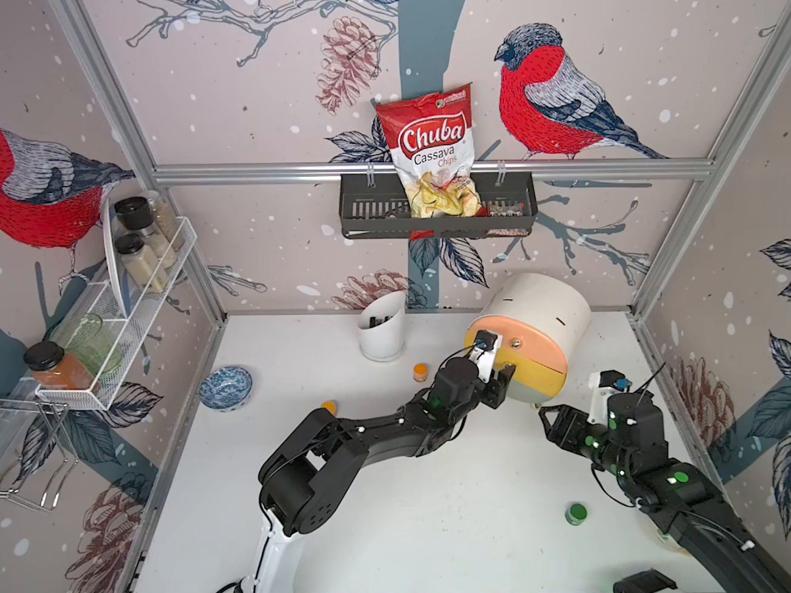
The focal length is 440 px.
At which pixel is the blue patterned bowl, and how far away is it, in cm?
(226, 389), 104.6 cm
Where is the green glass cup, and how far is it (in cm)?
(92, 346), 66.1 cm
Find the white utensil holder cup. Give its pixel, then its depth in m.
(382, 324), 0.995 m
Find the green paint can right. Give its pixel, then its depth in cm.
(576, 514), 84.2 cm
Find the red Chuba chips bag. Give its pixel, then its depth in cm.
(429, 137), 80.6 cm
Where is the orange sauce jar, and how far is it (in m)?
(57, 369), 0.605 m
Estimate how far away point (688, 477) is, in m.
0.553
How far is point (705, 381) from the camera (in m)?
1.014
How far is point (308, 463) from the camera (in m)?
0.566
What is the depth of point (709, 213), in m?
0.997
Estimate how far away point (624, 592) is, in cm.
67.1
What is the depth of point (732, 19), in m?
0.765
